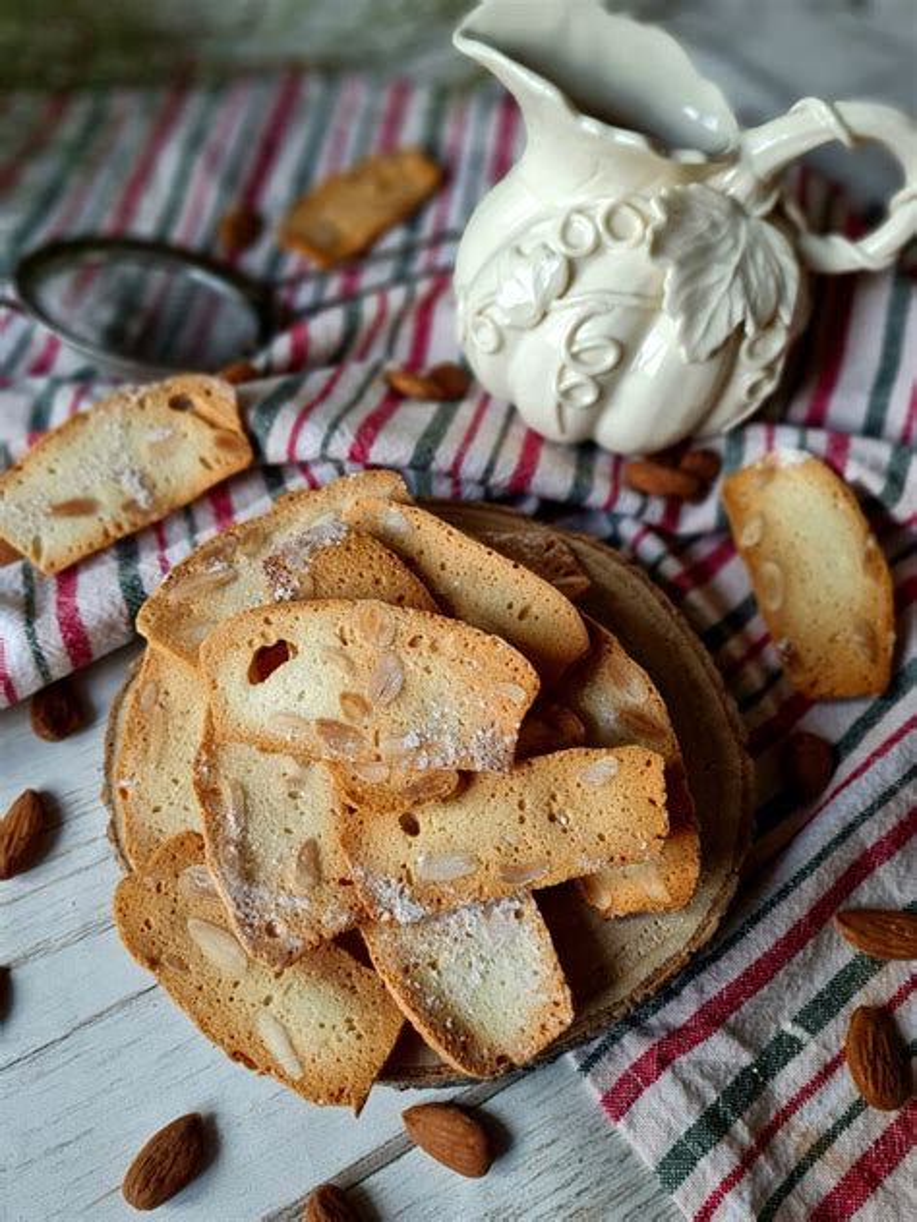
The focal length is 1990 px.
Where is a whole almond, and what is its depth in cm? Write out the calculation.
Location: (877, 1058)
Edge pixels: (863, 1006), (892, 1110)
Span in the image = sqrt((892 - 863)**2 + (1110 - 1006)**2) = 108 px
Actual span ~ 2.4 cm
Depth = focal length * actual span / span in the image = 1990 * 2.4 / 108 = 44.2 cm
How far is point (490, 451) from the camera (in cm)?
51.6
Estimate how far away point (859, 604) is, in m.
0.502
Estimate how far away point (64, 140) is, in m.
0.653
